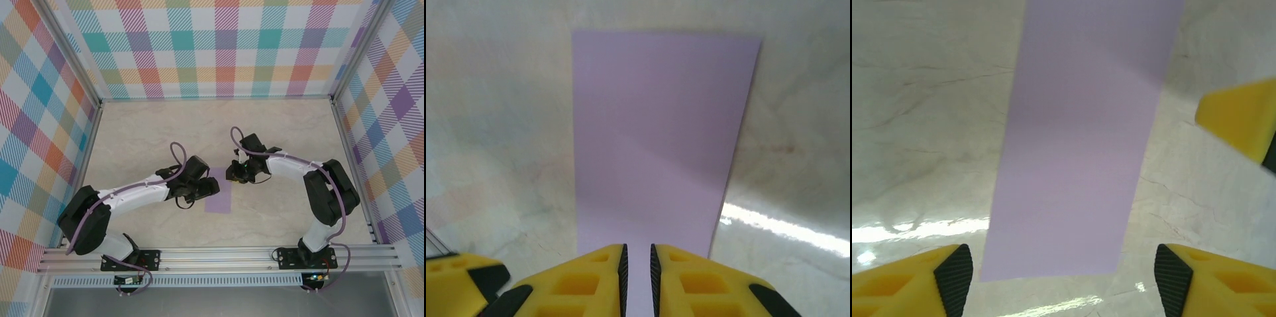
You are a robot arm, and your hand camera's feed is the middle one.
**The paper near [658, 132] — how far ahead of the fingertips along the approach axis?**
I'd say 5.2 centimeters.

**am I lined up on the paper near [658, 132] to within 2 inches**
yes

